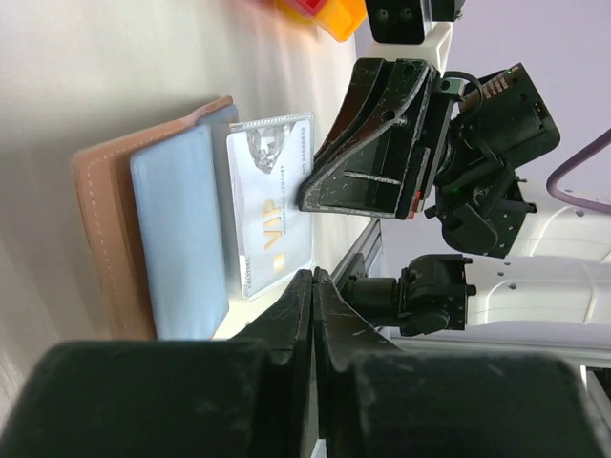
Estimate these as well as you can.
From this vantage point, how far off is the surface at 27,124?
Measured from the camera, the surface at 27,124 is 126 millimeters away.
What's farther from the viewpoint: the surface at 292,430 or the surface at 158,82?
Between the surface at 292,430 and the surface at 158,82, the more distant from the lens is the surface at 158,82.
Could you check which is nearer to the camera, the surface at 223,203 or the surface at 366,165?
Out of the surface at 223,203 and the surface at 366,165, closest to the camera is the surface at 223,203.
I want to know how far the surface at 463,307 is from the camera.
The camera is separated from the surface at 463,307 by 405 millimeters.
Is the surface at 465,271 less than 900 millimeters out from the lens? Reply YES or NO.
YES
Could you work out the distance between the surface at 465,271 and the surface at 223,203?
Measured point to point, the surface at 465,271 and the surface at 223,203 are 345 millimeters apart.
If you stretched a string from the surface at 366,165 straight to the surface at 27,124, how long would it be?
The distance of the surface at 366,165 from the surface at 27,124 is about 172 millimeters.
